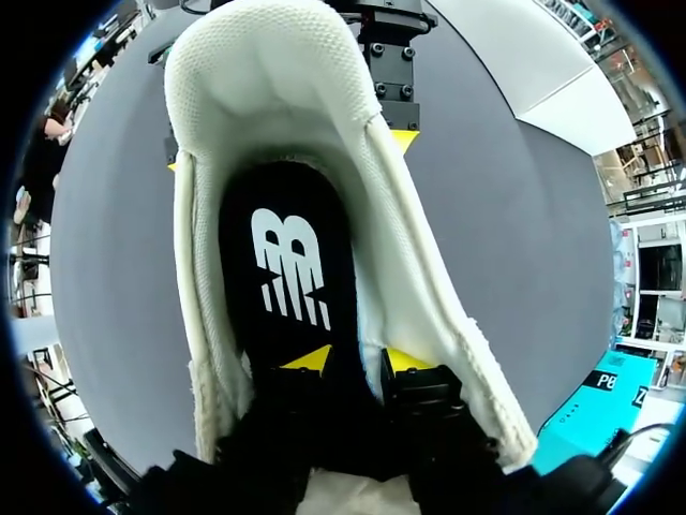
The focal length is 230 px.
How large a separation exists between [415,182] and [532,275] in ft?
0.465

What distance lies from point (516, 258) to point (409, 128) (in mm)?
151

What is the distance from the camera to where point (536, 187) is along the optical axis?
173 millimetres

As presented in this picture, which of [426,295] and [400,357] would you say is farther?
[400,357]

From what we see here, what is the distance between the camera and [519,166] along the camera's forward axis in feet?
0.555

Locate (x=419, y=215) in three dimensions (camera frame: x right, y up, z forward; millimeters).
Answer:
(17, 14, 61)

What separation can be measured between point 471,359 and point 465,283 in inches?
3.89

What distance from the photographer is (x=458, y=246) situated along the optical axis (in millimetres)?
152

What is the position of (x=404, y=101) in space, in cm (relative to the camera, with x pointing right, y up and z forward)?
(1.9, 6.8, 7.6)

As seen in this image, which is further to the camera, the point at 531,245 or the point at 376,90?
the point at 531,245

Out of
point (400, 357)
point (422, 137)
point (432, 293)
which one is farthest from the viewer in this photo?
point (422, 137)

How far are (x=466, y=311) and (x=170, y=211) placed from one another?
23.1cm

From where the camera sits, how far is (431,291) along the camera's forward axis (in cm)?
6.9

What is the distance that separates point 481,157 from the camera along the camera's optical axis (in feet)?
0.526

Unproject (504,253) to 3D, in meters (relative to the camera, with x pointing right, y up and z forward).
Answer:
(0.121, 0.009, 0.160)

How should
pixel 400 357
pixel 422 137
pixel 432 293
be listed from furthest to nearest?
1. pixel 422 137
2. pixel 400 357
3. pixel 432 293

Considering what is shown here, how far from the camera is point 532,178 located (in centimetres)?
17.2

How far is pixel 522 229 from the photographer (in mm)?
165

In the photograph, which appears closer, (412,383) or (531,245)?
(412,383)

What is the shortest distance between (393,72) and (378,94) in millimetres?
15

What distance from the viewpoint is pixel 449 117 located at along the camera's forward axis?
0.514ft

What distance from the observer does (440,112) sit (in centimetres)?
15.5

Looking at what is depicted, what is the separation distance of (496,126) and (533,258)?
138 mm
